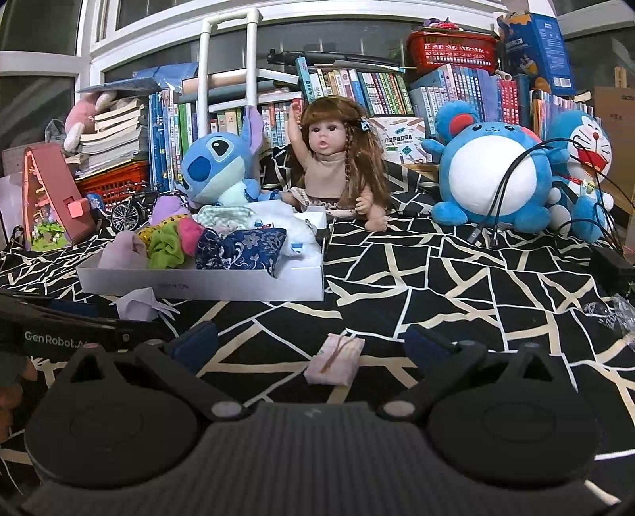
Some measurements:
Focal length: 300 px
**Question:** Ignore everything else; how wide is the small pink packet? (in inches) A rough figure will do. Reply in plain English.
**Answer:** It's about 1 inch across.

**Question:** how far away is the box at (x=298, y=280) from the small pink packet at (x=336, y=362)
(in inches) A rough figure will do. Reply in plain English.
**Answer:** Somewhere around 4 inches.

